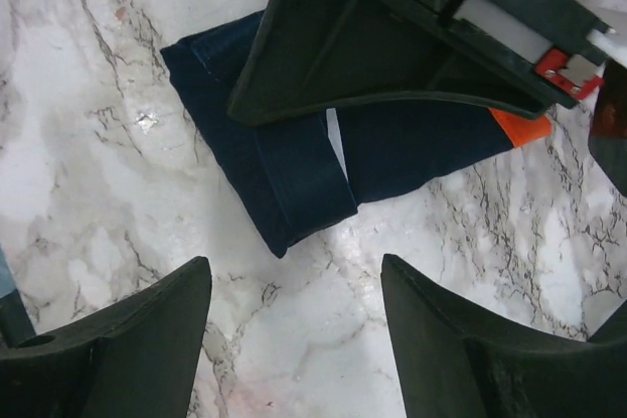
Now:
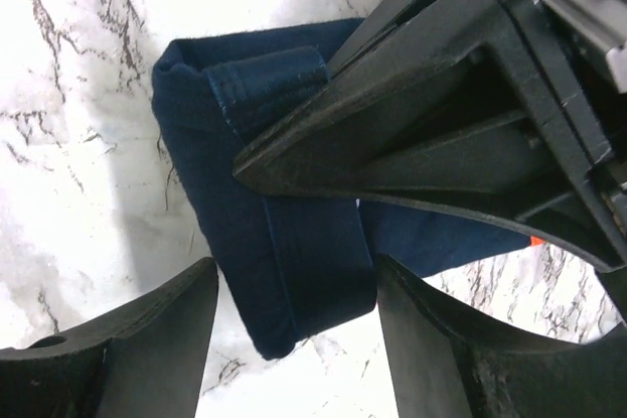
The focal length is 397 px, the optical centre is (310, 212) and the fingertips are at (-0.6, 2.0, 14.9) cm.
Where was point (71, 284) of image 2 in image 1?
[143, 225]
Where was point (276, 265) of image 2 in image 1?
[268, 180]
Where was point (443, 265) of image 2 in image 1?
[429, 173]
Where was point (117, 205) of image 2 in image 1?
[164, 163]
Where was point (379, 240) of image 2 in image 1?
[362, 158]
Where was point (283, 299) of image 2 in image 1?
[277, 205]
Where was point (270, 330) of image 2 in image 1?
[275, 234]
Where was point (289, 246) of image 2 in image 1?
[274, 161]
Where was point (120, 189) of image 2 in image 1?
[165, 151]
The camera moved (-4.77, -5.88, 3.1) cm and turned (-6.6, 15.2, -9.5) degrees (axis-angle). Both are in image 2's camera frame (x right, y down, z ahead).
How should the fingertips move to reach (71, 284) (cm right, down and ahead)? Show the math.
Same point in image 1: (143, 225)
Lens distortion: small
Corrected for the turn = (143, 225) rotated by (6.6, -15.2, 9.5) degrees = (2, 135)
Shift in y = 135 - 284 = -149 px
Pixels from centre = 135 - 212 = -77 px
Depth = (focal length * move down - pixels from centre * move ahead) / shift = (397 * (-5.88) - (-77) * 3.1) / (-149) = (-2334.36 - (-238.7)) / (-149) = -2095.66 / (-149) = 14.1 cm
Right of the camera = (x - centre x) * depth / focal length = (71 - 310) * 14.1 / 397 = -8.5 cm
Down from the camera = (y - centre y) * depth / focal length = (284 - 212) * 14.1 / 397 = 2.6 cm
From the fingertips = (right, down, depth) - fingertips = (-8.5, 2.6, 14.1) - (-0.6, 2.0, 14.9) = (-7.9, 0.6, -0.8) cm
Is that point where the fingertips would close? no
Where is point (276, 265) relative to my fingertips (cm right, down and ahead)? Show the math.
Same point in image 1: (268, 180)
Lens distortion: small
Corrected for the turn = (268, 180) rotated by (6.6, -15.2, 9.5) degrees = (165, 113)
Shift in y = 113 - 265 = -152 px
Pixels from centre = 113 - 212 = -99 px
Depth = (focal length * move down - pixels from centre * move ahead) / shift = (397 * (-5.88) - (-99) * 3.1) / (-152) = (-2334.36 - (-306.9)) / (-152) = -2027.46 / (-152) = 13.3 cm
Right of the camera = (x - centre x) * depth / focal length = (276 - 310) * 13.3 / 397 = -1.1 cm
Down from the camera = (y - centre y) * depth / focal length = (265 - 212) * 13.3 / 397 = 1.8 cm
From the fingertips = (right, down, depth) - fingertips = (-1.1, 1.8, 13.3) - (-0.6, 2.0, 14.9) = (-0.5, -0.2, -1.6) cm
Is that point where the fingertips would close? maybe
